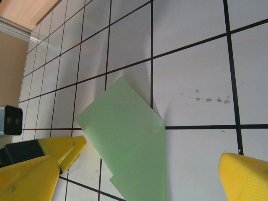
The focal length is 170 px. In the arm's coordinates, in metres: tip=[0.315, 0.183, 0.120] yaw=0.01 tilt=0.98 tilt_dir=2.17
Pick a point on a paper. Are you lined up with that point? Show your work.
Paper: at (130, 142)
Going straight down, the gripper lands at: (203, 157)
Offset right in the image ~ -0.091 m
Offset up in the image ~ 0.020 m
Image right, in the arm's axes = (cos(yaw), sin(yaw)) = (cos(0.01), sin(0.01)) = (1.000, 0.010)
Image up, in the arm's axes = (-sin(yaw), cos(yaw)) = (-0.010, 1.000)
Move = offset right * image right + offset up * image up = -0.091 * (1.000, 0.010) + 0.020 * (-0.010, 1.000) = (-0.091, 0.019) m
New position = tip + move = (0.315, 0.183) + (-0.091, 0.019) = (0.224, 0.202) m
Distance to move = sqrt((-0.091)**2 + 0.019**2) = 0.093 m
Lined up (within 0.02 m)? 0.093 >= 0.02, so no
